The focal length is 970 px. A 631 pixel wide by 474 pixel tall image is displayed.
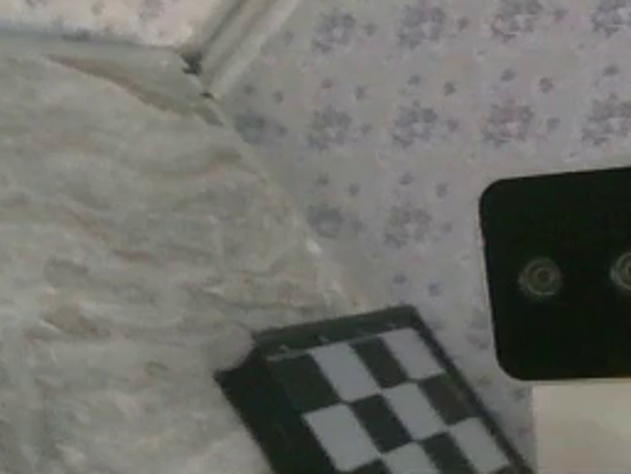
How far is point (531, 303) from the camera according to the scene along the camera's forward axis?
0.565 ft

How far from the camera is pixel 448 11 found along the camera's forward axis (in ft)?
2.52

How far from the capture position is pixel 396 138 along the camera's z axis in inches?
31.67

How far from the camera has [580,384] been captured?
7.09 inches

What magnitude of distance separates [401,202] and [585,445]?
24.69 inches

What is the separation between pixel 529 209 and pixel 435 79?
62.8cm

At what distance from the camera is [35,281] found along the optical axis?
57.3 cm

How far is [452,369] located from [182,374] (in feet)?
0.69

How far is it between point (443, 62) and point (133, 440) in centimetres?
39.7

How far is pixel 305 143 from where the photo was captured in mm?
851

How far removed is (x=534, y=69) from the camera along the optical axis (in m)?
0.73

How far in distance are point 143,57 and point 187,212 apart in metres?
0.18

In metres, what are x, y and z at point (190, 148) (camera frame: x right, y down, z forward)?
(-0.094, -0.069, 0.771)

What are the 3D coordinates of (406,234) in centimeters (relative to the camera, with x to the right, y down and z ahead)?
(7.7, -0.2, 80.2)

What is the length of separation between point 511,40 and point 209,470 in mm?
398

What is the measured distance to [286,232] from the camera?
78.2 centimetres

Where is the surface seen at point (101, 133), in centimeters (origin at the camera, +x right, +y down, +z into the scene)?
(-14.8, -7.3, 71.1)

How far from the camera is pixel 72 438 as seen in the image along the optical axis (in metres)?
0.51
